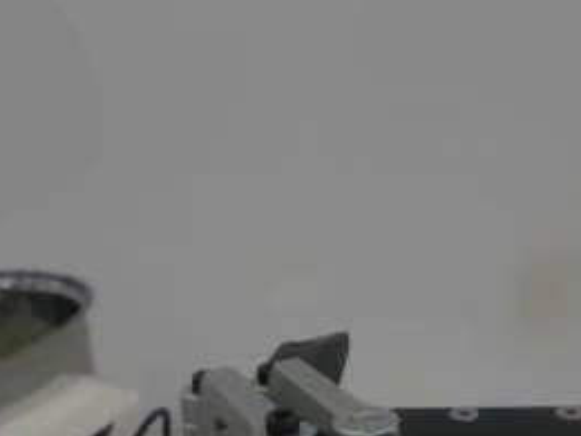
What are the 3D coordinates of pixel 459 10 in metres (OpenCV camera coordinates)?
(0.131, -0.164, 0.561)

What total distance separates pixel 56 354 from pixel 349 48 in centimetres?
32.7

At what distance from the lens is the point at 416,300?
2.048 ft

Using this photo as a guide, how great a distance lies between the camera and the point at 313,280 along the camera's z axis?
65.2cm

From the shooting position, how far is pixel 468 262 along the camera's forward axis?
602 mm

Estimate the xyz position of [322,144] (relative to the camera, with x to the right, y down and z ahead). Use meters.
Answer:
(0.028, -0.062, 0.623)

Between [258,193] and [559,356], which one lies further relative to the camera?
[258,193]

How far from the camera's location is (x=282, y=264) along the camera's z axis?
0.659m

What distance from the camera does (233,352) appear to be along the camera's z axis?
69.3 centimetres

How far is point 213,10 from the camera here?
63.0 centimetres

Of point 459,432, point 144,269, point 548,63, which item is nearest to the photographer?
point 459,432

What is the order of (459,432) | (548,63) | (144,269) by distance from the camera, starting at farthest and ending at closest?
(144,269), (548,63), (459,432)

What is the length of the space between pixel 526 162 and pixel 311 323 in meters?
0.233

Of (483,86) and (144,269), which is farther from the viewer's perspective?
(144,269)

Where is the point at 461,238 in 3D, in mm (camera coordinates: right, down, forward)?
(141, 17, 599)

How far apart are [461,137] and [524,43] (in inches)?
3.55

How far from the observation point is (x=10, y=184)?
742mm

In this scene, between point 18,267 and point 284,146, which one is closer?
point 284,146

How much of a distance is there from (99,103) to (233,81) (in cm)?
12.5

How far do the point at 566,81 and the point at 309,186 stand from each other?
0.757ft

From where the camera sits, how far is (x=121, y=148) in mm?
688

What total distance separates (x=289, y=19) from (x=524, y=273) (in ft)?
0.933

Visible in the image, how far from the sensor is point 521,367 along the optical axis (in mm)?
604
